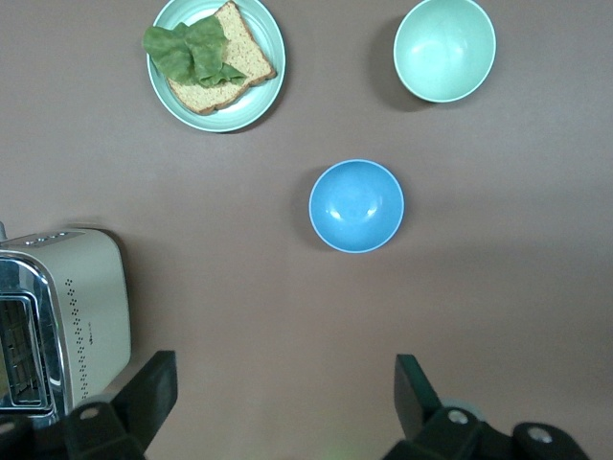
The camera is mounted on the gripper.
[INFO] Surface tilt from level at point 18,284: 3°
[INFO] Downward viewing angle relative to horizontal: 80°
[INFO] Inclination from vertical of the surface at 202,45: 71°
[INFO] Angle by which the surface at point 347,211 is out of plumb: 86°
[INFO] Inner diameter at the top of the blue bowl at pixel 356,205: 5.0 in
